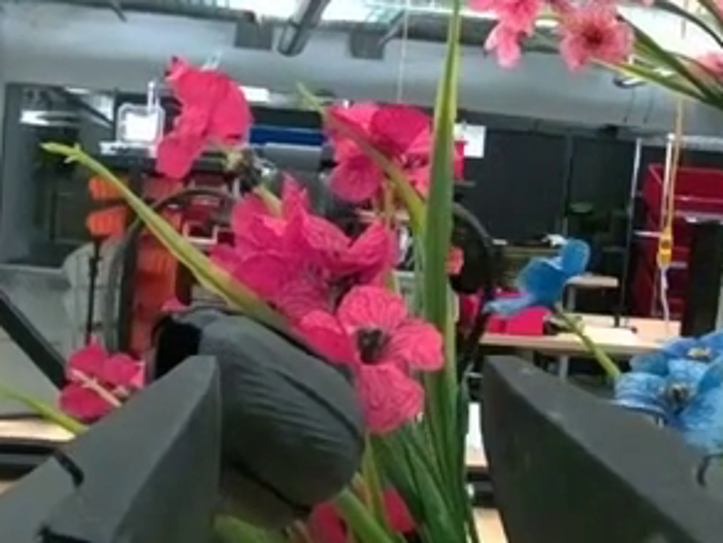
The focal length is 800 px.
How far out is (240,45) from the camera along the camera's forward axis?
5.05 m

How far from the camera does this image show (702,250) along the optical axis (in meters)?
2.68

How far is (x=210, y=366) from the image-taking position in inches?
3.97

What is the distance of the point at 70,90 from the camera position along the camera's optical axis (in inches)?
192.63

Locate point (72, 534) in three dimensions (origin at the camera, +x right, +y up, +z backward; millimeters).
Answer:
(-22, -20, -59)

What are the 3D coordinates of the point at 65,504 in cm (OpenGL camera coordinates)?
(-2.4, -1.9, -6.4)

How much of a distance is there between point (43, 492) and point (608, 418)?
56 millimetres

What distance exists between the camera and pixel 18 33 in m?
4.83

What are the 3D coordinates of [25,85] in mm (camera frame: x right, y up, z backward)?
(-2133, 1183, -4832)

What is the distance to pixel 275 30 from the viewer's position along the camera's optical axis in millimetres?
5056

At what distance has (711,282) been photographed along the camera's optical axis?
2629mm

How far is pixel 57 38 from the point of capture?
4.88 metres

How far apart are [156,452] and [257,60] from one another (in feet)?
17.05

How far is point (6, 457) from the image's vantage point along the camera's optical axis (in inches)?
30.24
